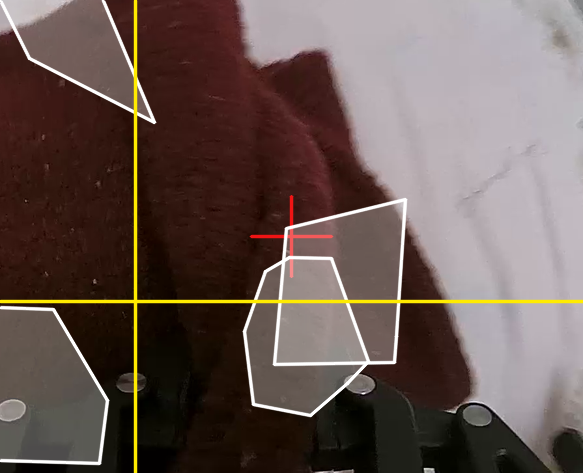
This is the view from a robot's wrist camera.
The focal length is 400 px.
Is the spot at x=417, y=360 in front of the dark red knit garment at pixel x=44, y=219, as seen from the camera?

No.

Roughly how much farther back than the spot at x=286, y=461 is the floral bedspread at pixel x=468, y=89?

The floral bedspread at pixel x=468, y=89 is 19.7 cm farther back.

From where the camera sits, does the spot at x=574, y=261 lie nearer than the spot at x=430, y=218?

No.

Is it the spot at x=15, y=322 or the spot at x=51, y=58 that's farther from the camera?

The spot at x=51, y=58 lies farther out.

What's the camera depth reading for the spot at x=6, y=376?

That's 8.8 cm.

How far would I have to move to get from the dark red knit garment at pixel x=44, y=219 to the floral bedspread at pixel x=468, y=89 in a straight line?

Looks like 28.1 cm.

